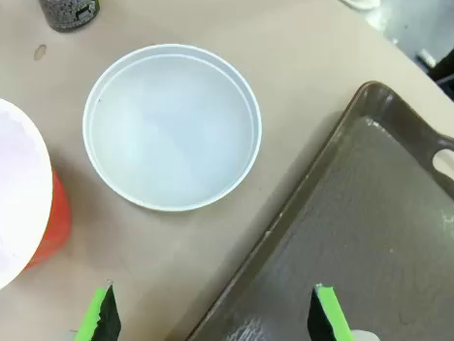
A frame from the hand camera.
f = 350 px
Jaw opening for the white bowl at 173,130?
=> It measures about 11 centimetres.
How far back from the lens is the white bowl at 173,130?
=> The white bowl at 173,130 sits about 26 centimetres away.
